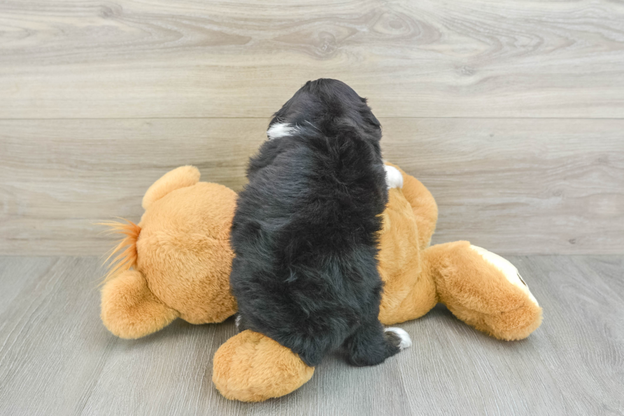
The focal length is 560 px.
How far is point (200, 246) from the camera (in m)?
0.63
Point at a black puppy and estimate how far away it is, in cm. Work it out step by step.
Location: (316, 229)
Edge pixels: (314, 364), (316, 81)
Size in pixels = √((316 - 314)² + (364 - 81)²) = 283 px
Physical size ≈ 26.7 cm
Distance = focal length · physical size / size in pixels = 560 · 26.7 / 283 = 52.8 cm
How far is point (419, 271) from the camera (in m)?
0.66
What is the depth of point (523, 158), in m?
0.78
